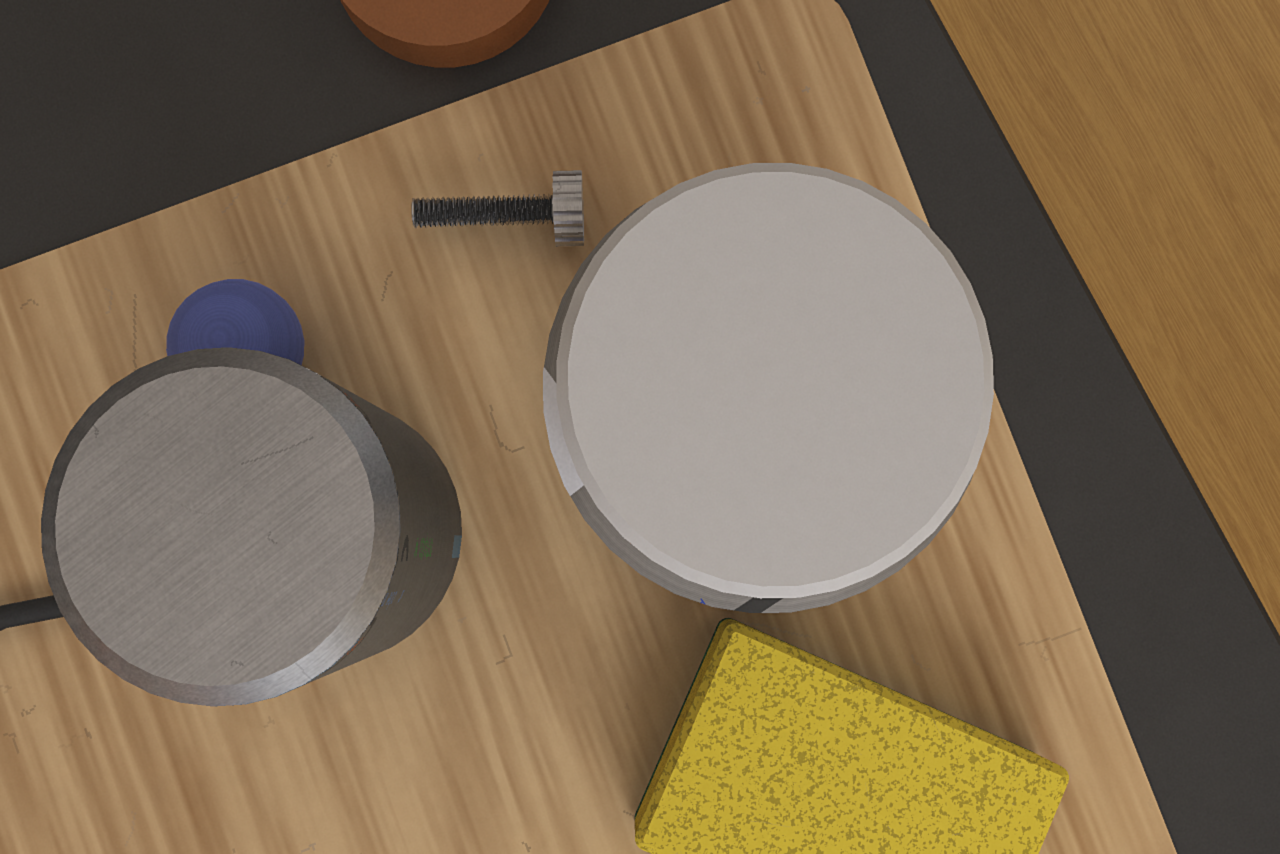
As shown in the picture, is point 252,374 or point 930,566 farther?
point 930,566

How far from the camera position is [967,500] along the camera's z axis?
1.390ft

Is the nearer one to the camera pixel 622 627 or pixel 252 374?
pixel 252 374

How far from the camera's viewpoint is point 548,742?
418mm

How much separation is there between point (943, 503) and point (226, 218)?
23.1cm

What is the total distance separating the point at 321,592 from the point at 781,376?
0.094 meters

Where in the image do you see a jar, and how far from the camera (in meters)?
(768,387), 0.272 meters

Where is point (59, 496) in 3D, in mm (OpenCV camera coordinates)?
(-105, 13, 300)

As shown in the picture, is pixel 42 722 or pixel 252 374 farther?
pixel 42 722

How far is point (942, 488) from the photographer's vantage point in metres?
0.271

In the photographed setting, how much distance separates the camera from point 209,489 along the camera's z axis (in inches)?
11.84

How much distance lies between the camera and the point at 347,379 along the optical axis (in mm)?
425

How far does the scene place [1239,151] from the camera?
1.343m

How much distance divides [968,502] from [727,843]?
4.24 inches

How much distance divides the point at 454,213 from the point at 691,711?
0.449 feet

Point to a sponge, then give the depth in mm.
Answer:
(832, 766), 386 mm

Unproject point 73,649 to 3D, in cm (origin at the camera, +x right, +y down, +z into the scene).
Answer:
(-14.4, 5.6, 41.9)

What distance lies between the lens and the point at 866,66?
432 millimetres

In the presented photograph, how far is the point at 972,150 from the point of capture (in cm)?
43.2
